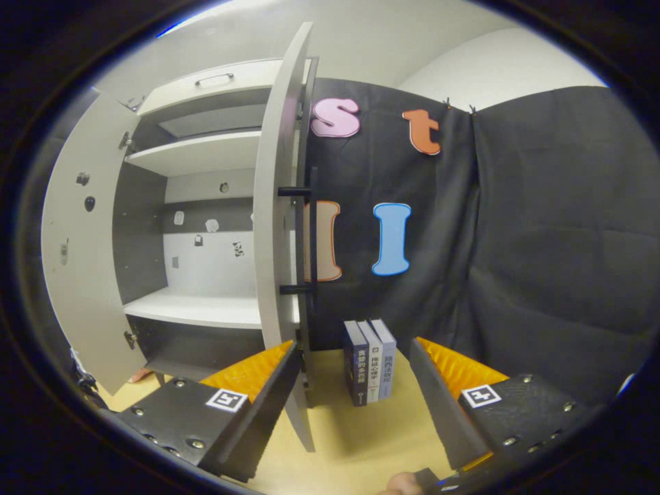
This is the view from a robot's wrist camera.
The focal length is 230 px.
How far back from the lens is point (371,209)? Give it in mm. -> ~785 mm
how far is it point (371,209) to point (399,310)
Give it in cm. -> ~47.3 cm
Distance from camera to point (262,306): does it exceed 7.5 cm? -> Yes
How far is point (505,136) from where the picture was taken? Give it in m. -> ~0.596 m
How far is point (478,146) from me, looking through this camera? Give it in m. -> ~0.748 m
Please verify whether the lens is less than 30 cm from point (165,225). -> No
